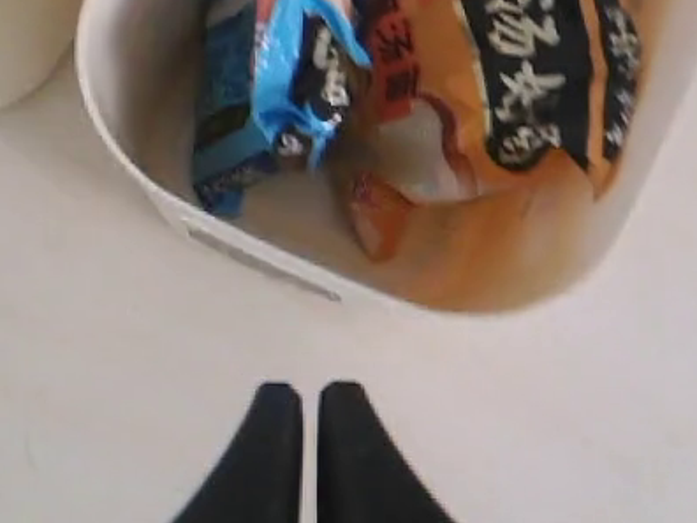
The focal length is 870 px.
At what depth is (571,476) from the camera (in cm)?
39.5

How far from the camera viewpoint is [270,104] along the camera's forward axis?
0.820 ft

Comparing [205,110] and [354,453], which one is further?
[205,110]

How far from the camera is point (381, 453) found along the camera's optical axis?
9.7 centimetres

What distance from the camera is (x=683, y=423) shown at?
15.98 inches

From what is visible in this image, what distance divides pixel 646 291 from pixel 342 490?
352mm

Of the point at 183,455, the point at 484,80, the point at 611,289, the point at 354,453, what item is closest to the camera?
the point at 354,453

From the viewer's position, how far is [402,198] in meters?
0.36

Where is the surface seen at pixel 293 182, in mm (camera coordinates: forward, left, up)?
(396, 26, 36)

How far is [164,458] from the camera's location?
1.221 ft

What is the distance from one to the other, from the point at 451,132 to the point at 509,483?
0.544 ft

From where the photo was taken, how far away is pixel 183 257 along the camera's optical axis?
0.38 m

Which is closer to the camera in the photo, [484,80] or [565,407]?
[484,80]

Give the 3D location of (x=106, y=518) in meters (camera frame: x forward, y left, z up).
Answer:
(0.366, 0.101, -0.106)

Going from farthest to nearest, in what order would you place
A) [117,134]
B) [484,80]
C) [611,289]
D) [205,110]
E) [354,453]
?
[611,289], [205,110], [484,80], [117,134], [354,453]

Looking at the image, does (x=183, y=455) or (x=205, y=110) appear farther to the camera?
(x=183, y=455)

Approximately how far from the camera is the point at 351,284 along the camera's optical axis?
251 millimetres

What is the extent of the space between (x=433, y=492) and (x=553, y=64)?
19.1cm

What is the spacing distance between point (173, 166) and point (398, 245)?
10.8cm

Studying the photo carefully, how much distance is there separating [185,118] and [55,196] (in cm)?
6.7

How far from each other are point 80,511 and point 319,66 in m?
0.22

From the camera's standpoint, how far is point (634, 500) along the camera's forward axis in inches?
15.67

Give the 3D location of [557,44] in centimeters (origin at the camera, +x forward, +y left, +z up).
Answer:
(30.7, -7.4, 7.7)
